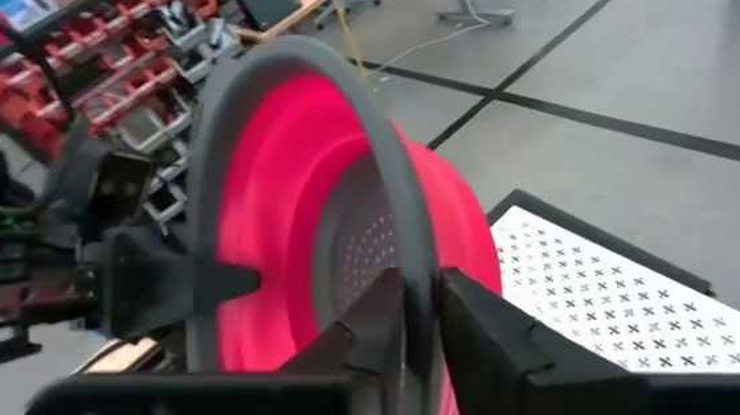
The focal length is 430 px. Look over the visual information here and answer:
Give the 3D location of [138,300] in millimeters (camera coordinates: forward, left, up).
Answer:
(230, 125, -50)

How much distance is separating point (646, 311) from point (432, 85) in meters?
2.550

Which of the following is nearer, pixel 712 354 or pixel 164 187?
pixel 712 354

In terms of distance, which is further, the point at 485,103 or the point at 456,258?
the point at 485,103

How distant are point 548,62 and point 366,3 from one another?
263.3 cm

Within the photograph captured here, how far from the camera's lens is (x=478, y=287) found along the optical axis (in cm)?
9.0

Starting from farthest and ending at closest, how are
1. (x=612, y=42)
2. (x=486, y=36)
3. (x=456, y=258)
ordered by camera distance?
(x=486, y=36)
(x=612, y=42)
(x=456, y=258)

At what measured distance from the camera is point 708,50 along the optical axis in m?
1.856

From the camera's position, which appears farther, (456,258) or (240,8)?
(240,8)

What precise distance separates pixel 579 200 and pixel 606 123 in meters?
0.459

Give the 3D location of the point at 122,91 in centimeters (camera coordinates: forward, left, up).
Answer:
(192.1, 111.6, 52.2)

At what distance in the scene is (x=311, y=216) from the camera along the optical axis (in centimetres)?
22.6

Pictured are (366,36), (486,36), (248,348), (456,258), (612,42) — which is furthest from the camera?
(366,36)

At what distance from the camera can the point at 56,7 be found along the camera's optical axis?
170.1 cm

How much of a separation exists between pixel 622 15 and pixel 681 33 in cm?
39.8

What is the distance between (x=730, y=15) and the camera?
6.404ft

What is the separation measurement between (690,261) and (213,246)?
1.471 m

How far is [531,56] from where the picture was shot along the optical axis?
242.1cm

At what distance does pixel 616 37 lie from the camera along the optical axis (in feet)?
7.256

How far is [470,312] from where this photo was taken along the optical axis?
7.7cm

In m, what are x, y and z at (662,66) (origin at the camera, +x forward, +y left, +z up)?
(1.909, -1.332, 0.642)

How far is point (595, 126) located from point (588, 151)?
164 millimetres

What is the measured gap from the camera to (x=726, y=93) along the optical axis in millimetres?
1649
